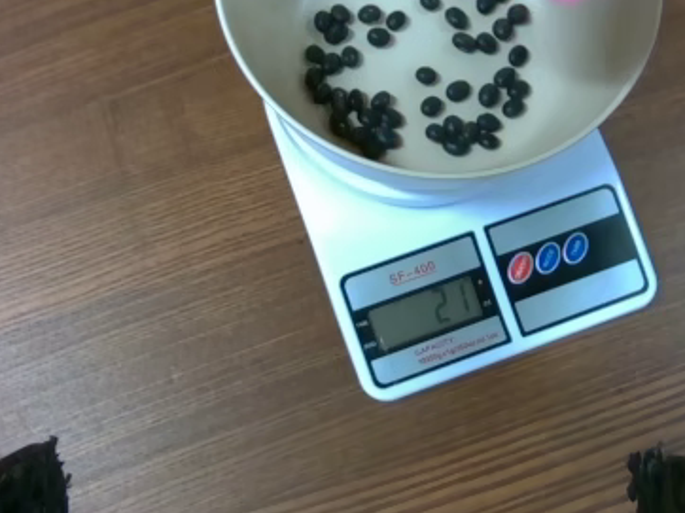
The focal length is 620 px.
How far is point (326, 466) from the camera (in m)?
0.294
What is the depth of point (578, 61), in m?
0.267
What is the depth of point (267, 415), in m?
0.298
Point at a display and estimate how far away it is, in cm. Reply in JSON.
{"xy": [436, 309], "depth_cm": 29.0}
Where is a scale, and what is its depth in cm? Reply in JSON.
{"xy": [466, 281], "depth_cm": 29.1}
